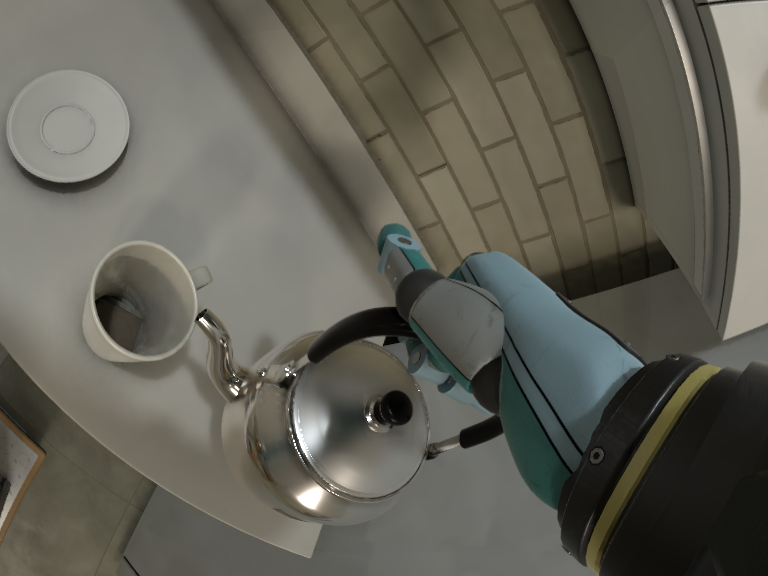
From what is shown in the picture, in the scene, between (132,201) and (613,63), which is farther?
(613,63)

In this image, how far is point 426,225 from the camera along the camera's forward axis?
0.682m

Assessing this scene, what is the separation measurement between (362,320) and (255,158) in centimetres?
42.8

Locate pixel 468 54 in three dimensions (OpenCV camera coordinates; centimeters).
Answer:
(13.8, -38.0, 45.0)

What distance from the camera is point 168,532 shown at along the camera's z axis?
596 mm

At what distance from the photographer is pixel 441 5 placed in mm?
404

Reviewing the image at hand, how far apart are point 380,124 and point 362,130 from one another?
37 millimetres

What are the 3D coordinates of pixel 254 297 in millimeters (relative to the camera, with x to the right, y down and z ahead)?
(-165, 12, 410)

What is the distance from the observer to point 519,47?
419mm

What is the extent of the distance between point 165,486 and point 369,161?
587 mm

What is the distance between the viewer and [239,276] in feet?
1.305

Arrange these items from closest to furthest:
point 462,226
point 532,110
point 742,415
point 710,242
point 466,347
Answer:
1. point 742,415
2. point 466,347
3. point 710,242
4. point 532,110
5. point 462,226

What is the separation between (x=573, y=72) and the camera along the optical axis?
0.417 m

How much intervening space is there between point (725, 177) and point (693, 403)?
313mm

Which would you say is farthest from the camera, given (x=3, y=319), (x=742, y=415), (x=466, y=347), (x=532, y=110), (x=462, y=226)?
(x=462, y=226)

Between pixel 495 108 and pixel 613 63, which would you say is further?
pixel 495 108

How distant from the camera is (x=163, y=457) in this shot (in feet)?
0.819

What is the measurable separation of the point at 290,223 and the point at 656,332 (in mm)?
609

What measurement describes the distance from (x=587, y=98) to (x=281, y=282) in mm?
577

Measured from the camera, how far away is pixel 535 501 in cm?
34.7

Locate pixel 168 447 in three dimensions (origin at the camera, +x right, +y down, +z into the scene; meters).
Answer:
(-0.210, 0.155, 0.258)

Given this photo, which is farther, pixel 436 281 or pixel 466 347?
pixel 436 281

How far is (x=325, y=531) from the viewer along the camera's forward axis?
0.459 metres
